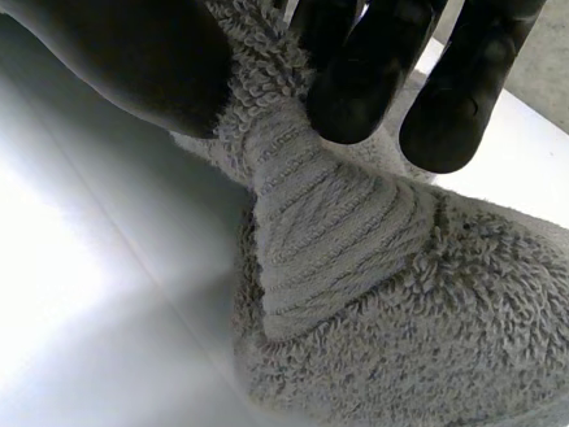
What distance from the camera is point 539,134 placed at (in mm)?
534

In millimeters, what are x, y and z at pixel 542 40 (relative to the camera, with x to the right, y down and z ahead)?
(293, -196, 566)

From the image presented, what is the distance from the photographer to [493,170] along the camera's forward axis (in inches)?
16.89

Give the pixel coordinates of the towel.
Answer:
(443,312)

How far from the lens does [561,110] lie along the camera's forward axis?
0.571 meters

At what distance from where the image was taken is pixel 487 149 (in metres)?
0.454

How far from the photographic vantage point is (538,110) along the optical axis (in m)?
0.587

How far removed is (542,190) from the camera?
1.443 feet

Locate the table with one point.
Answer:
(27, 261)

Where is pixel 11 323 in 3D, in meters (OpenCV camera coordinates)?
(-0.100, 0.040, 0.189)

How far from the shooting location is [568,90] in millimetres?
562

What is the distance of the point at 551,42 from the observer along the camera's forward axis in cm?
56.0
